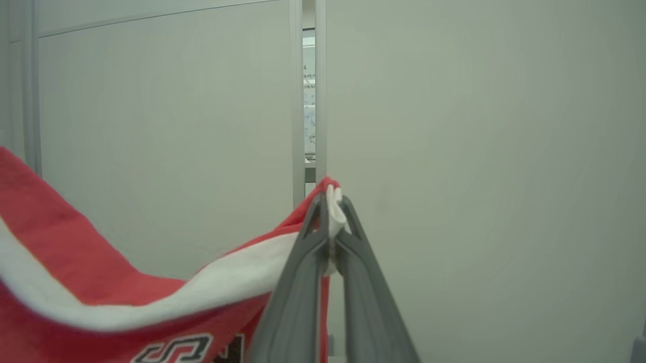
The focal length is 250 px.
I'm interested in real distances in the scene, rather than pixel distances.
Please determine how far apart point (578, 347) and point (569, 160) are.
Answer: Somewhere around 21.3 inches.
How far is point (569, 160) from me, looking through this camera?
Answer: I'd estimate 25.9 inches.
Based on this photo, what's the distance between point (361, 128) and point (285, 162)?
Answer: I'd say 9.8 inches.
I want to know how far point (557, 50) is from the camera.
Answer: Estimated at 25.6 inches.
